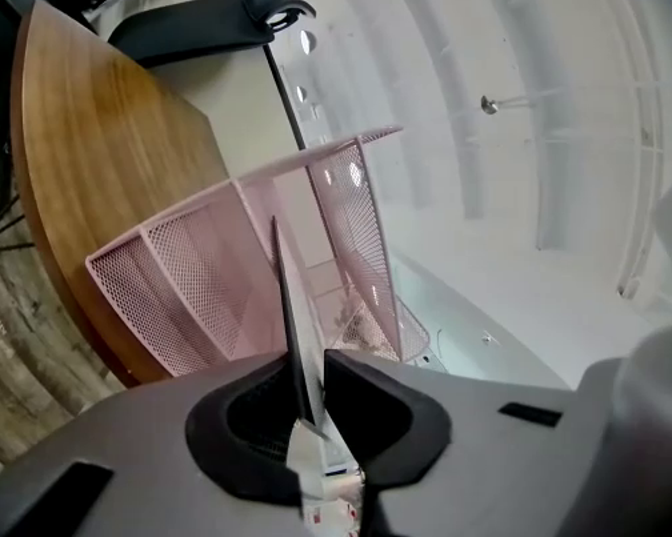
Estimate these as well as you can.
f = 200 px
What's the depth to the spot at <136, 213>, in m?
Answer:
0.172m
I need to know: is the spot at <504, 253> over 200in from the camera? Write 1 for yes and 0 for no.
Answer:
0
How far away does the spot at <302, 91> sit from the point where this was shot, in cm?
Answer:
432.6cm
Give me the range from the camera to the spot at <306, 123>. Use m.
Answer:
4.895m
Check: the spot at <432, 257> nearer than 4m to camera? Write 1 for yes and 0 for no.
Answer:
1
